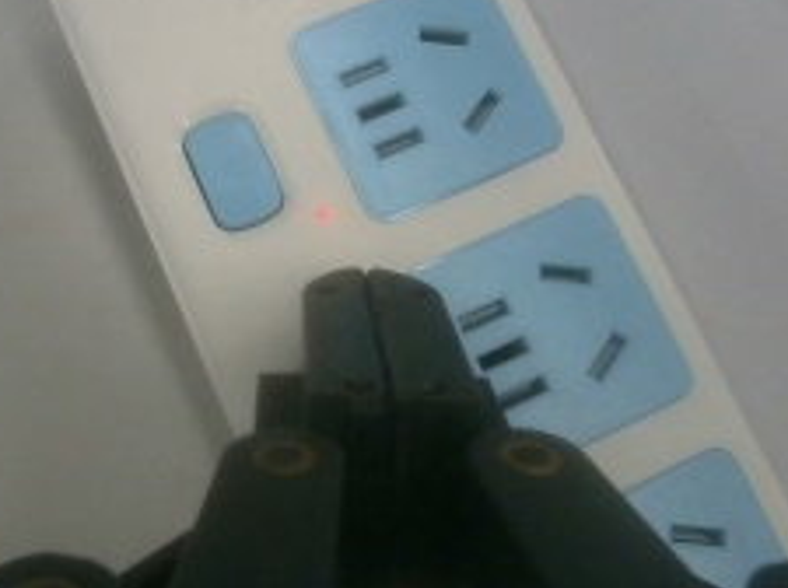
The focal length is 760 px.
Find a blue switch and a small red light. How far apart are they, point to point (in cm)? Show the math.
Blue switch: at (232, 176), depth ≈ 11.6 cm
Small red light: at (320, 215), depth ≈ 11.6 cm
Difference across the image ≈ 1.5 cm
Depth difference = 11.6 − 11.6 = 0.0 cm
Distance = √(difference across the image² + depth difference²) = √(1.5² + 0.0²) = 1.5 cm
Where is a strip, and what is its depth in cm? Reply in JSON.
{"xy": [134, 22], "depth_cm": 12.0}
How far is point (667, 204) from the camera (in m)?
0.149
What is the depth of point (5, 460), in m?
0.136
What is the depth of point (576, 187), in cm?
11.8
